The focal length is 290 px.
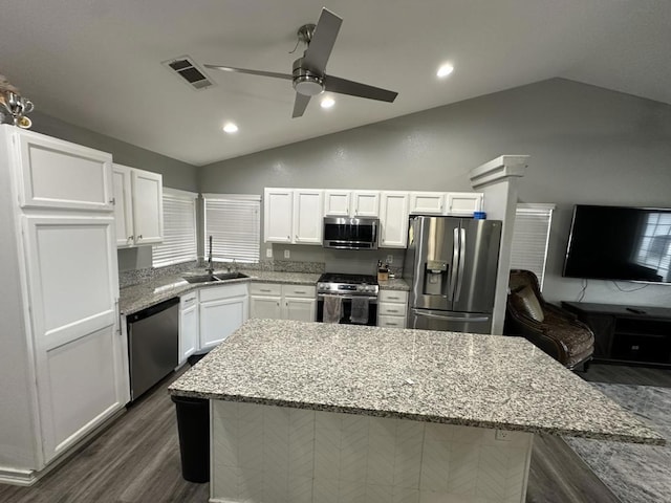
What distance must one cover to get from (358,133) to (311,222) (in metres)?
1.43

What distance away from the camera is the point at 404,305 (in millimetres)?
3529

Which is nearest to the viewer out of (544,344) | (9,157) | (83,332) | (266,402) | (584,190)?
(266,402)

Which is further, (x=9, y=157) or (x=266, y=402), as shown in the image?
(x=9, y=157)

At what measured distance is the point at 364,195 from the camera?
378cm

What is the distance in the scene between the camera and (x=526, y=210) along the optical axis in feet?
12.8

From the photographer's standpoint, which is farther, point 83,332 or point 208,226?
point 208,226

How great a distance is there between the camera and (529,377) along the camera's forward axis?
1443 millimetres

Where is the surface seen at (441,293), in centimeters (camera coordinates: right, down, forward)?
(121, 48, 330)

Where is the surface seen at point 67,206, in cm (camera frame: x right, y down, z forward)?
(-168, -28, 182)

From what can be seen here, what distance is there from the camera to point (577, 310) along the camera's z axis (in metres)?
3.69

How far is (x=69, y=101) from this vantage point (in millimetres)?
2195

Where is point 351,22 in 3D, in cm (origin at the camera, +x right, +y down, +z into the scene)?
(11, -156, 198)

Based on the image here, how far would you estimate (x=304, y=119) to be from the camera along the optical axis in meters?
3.42

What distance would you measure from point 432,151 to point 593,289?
114 inches

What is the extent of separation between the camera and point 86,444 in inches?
82.0

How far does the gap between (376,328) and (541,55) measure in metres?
3.36

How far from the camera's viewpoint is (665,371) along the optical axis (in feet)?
11.7

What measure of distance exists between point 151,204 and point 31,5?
69.7 inches

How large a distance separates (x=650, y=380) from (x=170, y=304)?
532cm

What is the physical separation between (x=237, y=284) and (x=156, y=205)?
50.2 inches

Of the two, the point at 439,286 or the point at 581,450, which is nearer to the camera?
the point at 581,450

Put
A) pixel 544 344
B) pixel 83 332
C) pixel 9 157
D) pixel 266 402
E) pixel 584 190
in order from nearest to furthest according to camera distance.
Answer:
pixel 266 402
pixel 9 157
pixel 83 332
pixel 544 344
pixel 584 190
